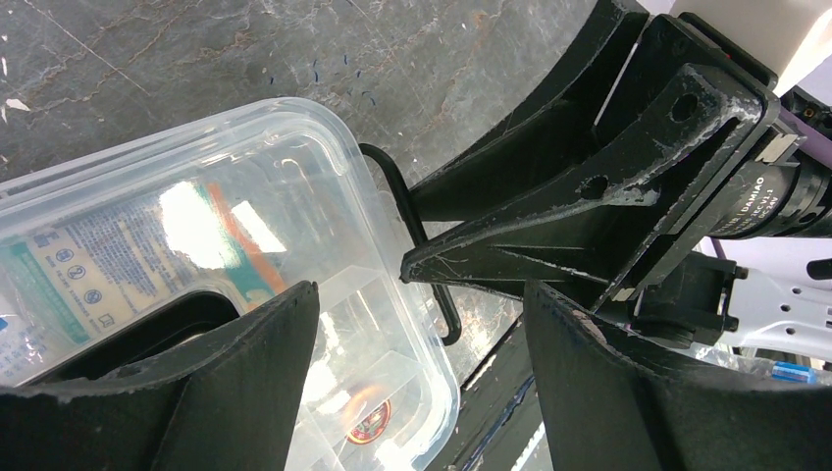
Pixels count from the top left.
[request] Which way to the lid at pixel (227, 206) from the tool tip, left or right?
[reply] From what I can see, left.
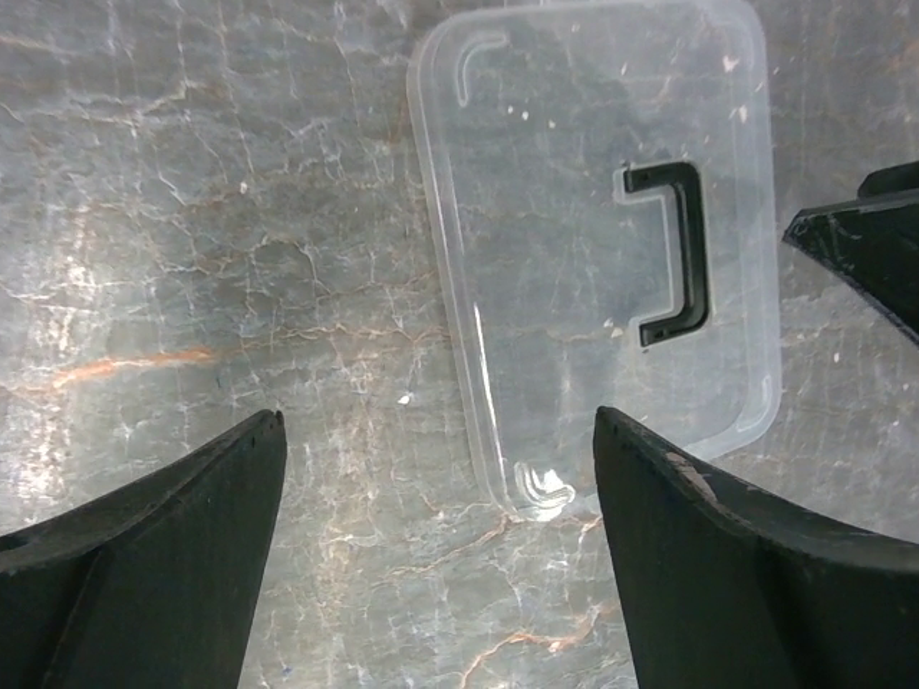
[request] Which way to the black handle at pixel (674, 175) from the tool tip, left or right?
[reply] From what I can see, right.
